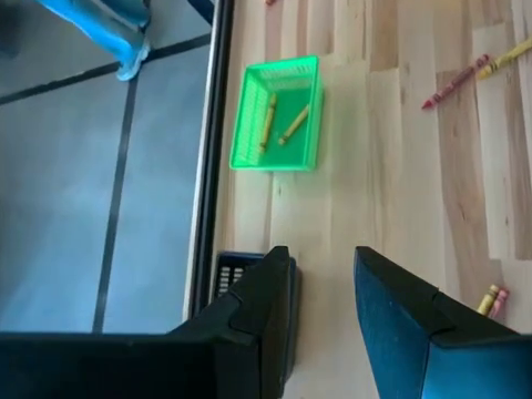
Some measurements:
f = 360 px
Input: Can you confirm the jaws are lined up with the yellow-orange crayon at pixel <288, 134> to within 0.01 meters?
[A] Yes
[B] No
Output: [B] No
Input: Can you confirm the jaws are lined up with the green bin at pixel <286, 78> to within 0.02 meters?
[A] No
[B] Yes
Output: [A] No
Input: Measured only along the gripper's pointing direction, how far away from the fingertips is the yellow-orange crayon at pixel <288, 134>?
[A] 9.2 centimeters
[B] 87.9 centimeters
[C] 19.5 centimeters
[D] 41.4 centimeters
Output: [D] 41.4 centimeters
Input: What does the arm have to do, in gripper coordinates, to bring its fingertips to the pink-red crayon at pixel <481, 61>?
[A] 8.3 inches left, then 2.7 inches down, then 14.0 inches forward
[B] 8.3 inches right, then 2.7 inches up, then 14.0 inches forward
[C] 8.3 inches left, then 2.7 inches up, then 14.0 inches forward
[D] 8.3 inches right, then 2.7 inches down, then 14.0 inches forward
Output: [B] 8.3 inches right, then 2.7 inches up, then 14.0 inches forward
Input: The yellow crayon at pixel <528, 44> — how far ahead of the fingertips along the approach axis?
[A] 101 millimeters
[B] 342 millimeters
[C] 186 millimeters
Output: [B] 342 millimeters
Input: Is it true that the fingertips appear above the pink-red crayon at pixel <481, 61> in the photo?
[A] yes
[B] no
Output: [B] no
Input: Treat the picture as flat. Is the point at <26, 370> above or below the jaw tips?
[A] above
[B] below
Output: [B] below
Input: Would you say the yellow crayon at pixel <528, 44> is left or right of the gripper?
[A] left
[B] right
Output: [B] right
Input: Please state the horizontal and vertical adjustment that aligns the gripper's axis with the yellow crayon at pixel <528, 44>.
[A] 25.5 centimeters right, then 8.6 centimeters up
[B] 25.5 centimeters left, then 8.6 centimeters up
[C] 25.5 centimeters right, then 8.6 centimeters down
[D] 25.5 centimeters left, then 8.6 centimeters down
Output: [A] 25.5 centimeters right, then 8.6 centimeters up
